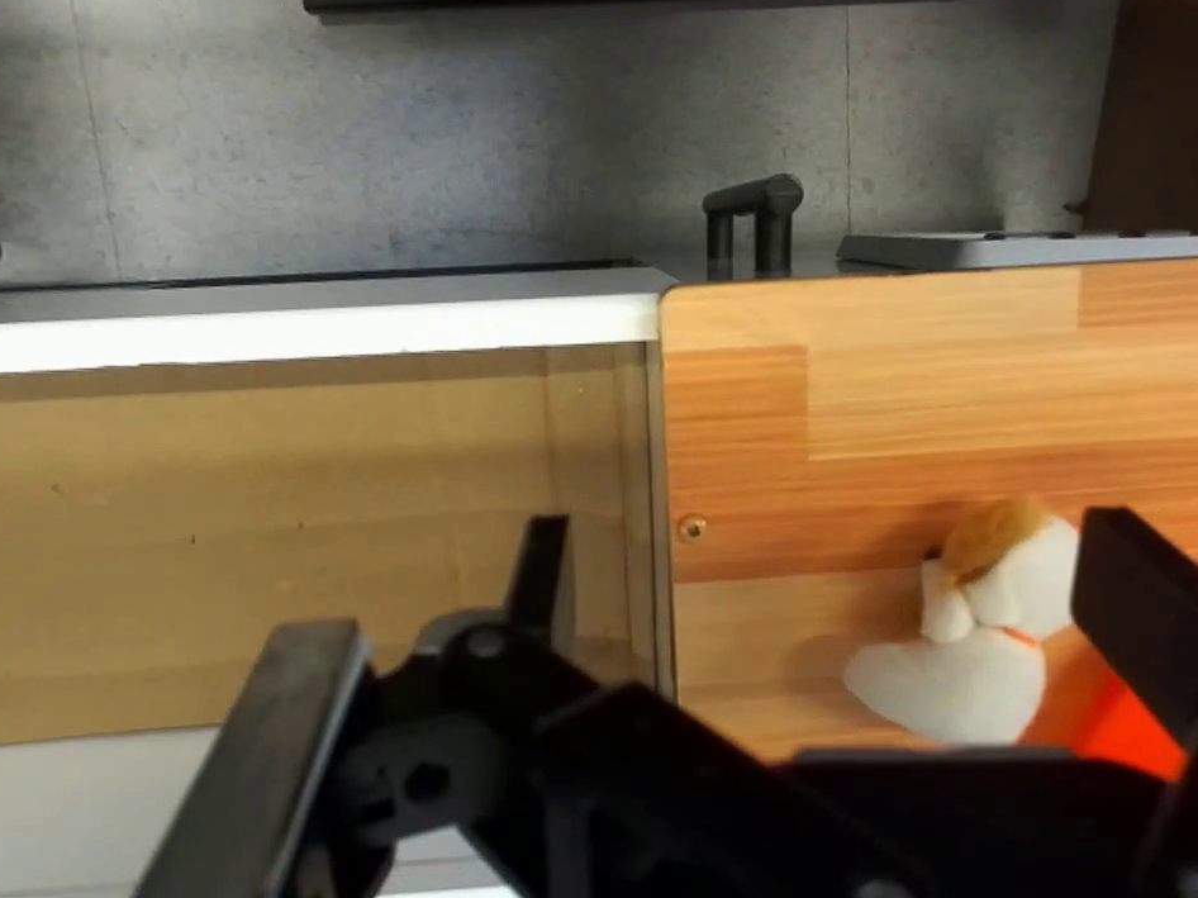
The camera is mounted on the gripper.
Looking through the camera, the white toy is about 9.3 inches away.
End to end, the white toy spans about 2.6 inches.
